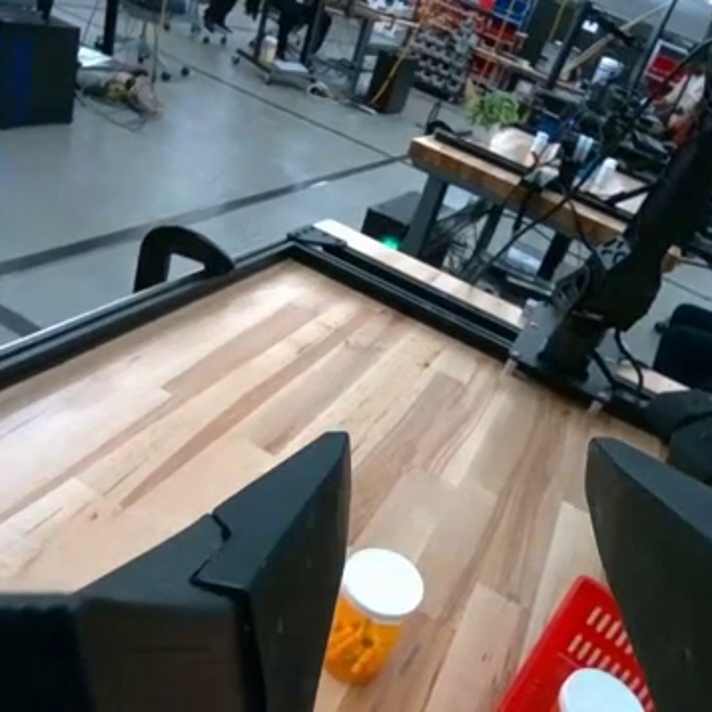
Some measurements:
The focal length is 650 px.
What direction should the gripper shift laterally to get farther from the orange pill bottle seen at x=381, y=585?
Right
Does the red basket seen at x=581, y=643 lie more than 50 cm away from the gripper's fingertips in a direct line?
No
